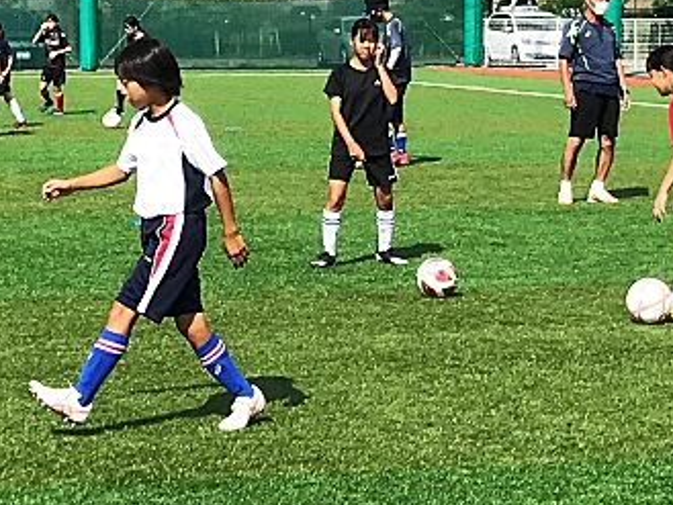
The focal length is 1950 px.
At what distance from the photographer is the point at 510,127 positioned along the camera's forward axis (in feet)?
100

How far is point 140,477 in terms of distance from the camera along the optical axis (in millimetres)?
7783

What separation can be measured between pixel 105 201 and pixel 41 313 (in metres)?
7.15

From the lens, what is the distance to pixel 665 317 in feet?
38.2

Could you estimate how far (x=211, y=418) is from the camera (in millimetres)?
8958

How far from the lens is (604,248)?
50.3 feet

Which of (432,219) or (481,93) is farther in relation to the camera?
(481,93)

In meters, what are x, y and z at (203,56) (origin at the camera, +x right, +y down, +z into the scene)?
(-4.10, -6.06, 59.85)

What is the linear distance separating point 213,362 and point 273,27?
52.2 m

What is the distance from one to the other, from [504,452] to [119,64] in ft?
7.73

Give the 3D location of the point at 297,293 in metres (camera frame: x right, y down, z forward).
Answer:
(-0.26, 0.27, 13.01)

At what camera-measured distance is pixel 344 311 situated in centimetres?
1221

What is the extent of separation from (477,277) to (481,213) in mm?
4302

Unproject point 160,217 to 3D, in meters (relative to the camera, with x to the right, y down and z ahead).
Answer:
(-0.76, -0.15, 8.38)

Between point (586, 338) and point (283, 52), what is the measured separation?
163 ft

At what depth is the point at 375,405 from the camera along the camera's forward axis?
362 inches

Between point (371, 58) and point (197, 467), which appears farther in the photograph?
point (371, 58)

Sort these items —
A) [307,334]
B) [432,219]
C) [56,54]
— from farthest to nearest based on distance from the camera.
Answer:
[56,54]
[432,219]
[307,334]

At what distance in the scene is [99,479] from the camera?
7739mm

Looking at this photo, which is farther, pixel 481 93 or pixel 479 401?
pixel 481 93

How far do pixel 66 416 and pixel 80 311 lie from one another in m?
3.51

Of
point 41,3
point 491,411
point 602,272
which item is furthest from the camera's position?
point 41,3

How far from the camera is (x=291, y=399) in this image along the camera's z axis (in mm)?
9375
